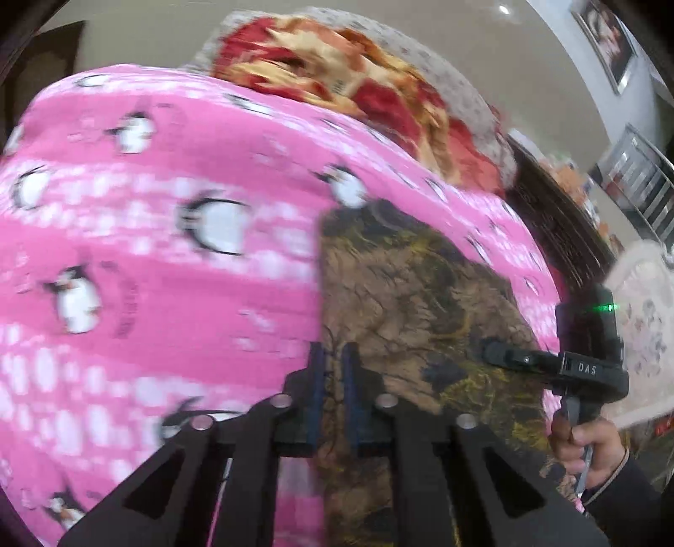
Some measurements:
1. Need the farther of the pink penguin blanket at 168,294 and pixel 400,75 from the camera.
Pixel 400,75.
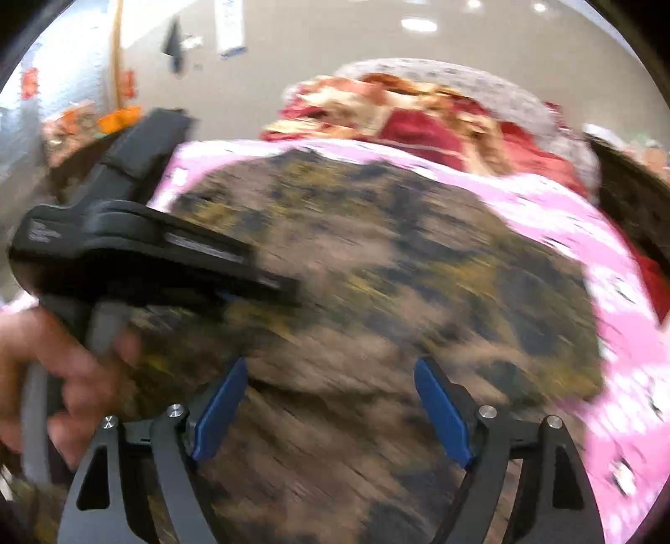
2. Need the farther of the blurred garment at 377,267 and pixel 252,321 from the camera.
The blurred garment at 377,267.
